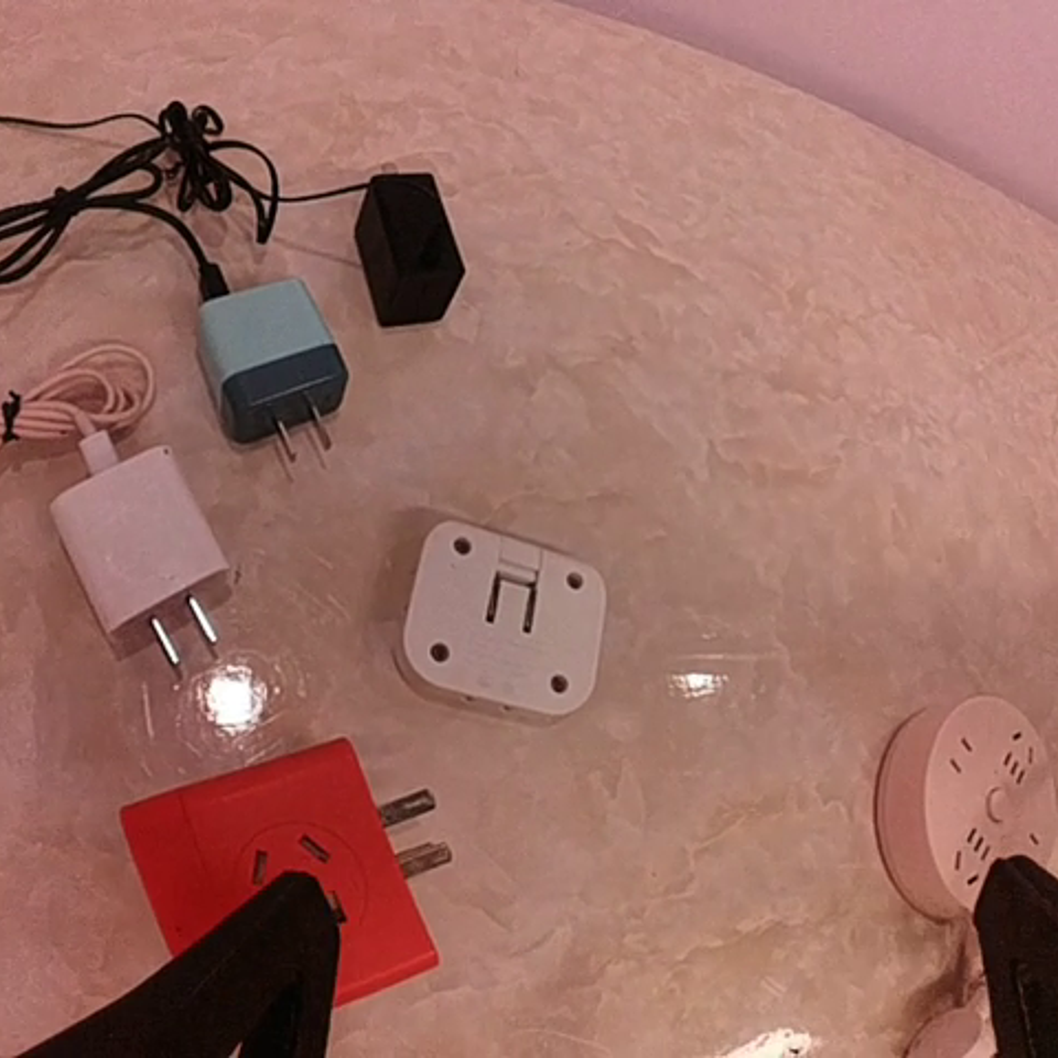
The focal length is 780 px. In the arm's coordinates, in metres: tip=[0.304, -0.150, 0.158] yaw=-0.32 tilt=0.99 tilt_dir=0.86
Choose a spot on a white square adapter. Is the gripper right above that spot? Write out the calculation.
White square adapter: pixel (505, 611)
Going straight down, the gripper lands at: (412, 882)
Gap right in the image: about 0.023 m
Gap up in the image: about 0.087 m
Image right, in the arm's axes = (cos(yaw), sin(yaw)) = (cos(-0.32), sin(-0.32)) = (0.949, -0.315)
Image up, in the arm's axes = (-sin(yaw), cos(yaw)) = (0.315, 0.949)
Move = gap right * image right + gap up * image up = 0.023 * (0.949, -0.315) + 0.087 * (0.315, 0.949) = (0.049, 0.075) m
Target = tip + move = (0.304, -0.150) + (0.049, 0.075) = (0.353, -0.075) m
Distance to move = sqrt(0.049^2 + 0.075^2) = 0.090 m
Lined up (within 0.02 m)? 0.090 >= 0.02, so no
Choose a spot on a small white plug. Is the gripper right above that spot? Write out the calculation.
Small white plug: pixel (139, 541)
Going straight down, the gripper lands at: (412, 882)
Gap right in the image: about -0.092 m
Gap up in the image: about 0.084 m
Image right, in the arm's axes = (cos(yaw), sin(yaw)) = (cos(-0.32), sin(-0.32)) = (0.949, -0.315)
Image up, in the arm's axes = (-sin(yaw), cos(yaw)) = (0.315, 0.949)
Move = gap right * image right + gap up * image up = -0.092 * (0.949, -0.315) + 0.084 * (0.315, 0.949) = (-0.061, 0.109) m
Target = tip + move = (0.304, -0.150) + (-0.061, 0.109) = (0.243, -0.041) m
Distance to move = sqrt((-0.061)^2 + 0.109^2) = 0.125 m
Lined up (within 0.02 m)? 0.125 >= 0.02, so no
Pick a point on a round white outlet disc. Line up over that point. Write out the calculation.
Round white outlet disc: pixel (966, 803)
Going straight down, the gripper lands at: (412, 882)
Gap right in the image: about 0.219 m
Gap up in the image: about 0.022 m
Image right, in the arm's axes = (cos(yaw), sin(yaw)) = (cos(-0.32), sin(-0.32)) = (0.949, -0.315)
Image up, in the arm's axes = (-sin(yaw), cos(yaw)) = (0.315, 0.949)
Move = gap right * image right + gap up * image up = 0.219 * (0.949, -0.315) + 0.022 * (0.315, 0.949) = (0.215, -0.048) m
Target = tip + move = (0.304, -0.150) + (0.215, -0.048) = (0.519, -0.198) m
Distance to move = sqrt(0.215^2 + (-0.048)^2) = 0.220 m
Already lined up (within 0.02 m)? 0.220 >= 0.02, so no
